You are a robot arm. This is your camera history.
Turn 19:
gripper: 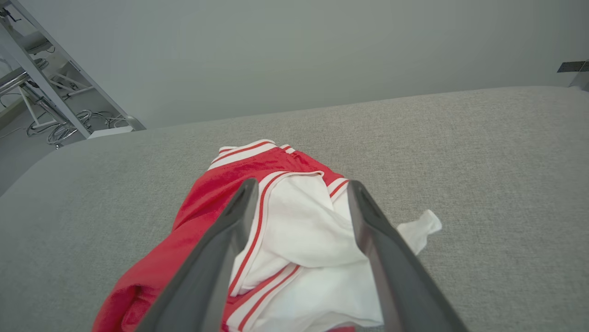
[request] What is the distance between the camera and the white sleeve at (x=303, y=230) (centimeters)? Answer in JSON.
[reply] {"answer_cm": 17.2}
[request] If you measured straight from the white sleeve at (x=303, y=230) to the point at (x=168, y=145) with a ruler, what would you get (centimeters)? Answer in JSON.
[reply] {"answer_cm": 31.1}
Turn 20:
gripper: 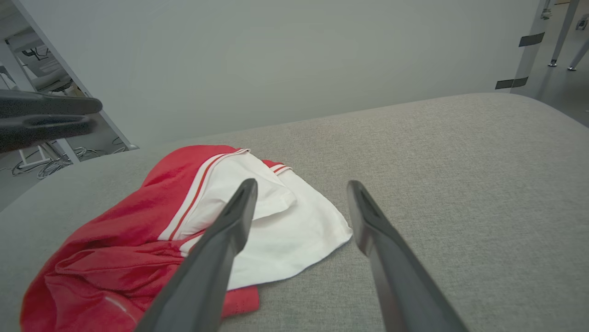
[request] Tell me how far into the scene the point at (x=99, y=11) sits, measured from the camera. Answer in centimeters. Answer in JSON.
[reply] {"answer_cm": 53.6}
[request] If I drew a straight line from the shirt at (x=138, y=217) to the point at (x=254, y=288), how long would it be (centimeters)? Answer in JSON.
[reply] {"answer_cm": 14.5}
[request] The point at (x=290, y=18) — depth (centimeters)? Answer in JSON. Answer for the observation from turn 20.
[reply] {"answer_cm": 49.3}
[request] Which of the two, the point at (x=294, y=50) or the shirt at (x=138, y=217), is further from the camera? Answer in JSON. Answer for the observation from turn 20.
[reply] {"answer": "point at (x=294, y=50)"}
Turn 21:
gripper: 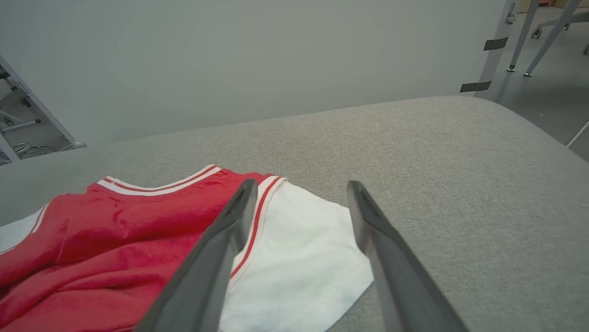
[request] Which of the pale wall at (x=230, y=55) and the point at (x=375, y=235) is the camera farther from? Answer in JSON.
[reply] {"answer": "pale wall at (x=230, y=55)"}
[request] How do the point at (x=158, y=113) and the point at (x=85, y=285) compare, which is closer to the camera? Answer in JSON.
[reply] {"answer": "point at (x=85, y=285)"}
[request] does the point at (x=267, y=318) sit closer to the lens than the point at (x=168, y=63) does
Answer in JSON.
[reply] {"answer": true}
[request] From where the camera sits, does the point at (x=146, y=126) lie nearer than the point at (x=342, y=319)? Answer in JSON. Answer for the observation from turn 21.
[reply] {"answer": false}
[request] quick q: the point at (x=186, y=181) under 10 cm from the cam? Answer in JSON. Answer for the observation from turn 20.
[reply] {"answer": false}
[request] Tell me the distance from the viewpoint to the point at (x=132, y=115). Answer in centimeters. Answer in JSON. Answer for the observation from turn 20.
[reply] {"answer_cm": 74.7}
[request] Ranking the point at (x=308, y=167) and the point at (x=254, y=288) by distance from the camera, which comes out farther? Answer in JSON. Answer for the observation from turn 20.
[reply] {"answer": "point at (x=308, y=167)"}
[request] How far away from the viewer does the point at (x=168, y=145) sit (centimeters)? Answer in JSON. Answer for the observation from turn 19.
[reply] {"answer_cm": 37.7}
